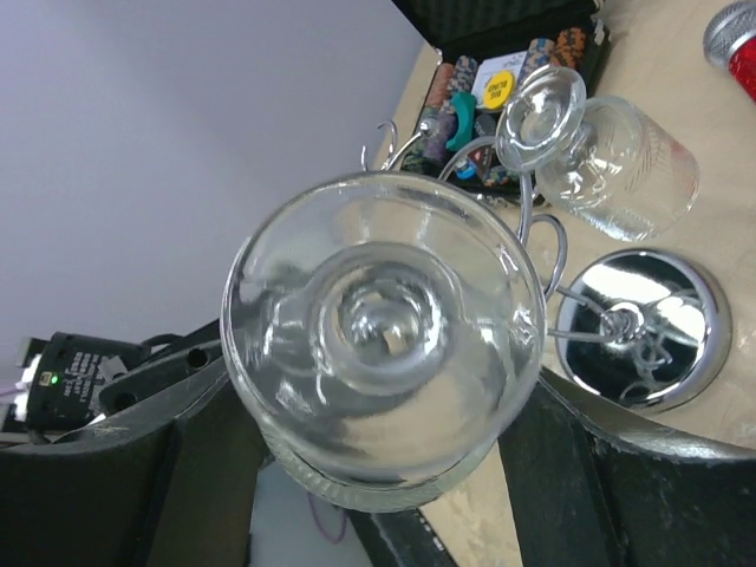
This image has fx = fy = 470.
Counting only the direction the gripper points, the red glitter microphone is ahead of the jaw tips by 305 mm.
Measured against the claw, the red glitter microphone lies right.
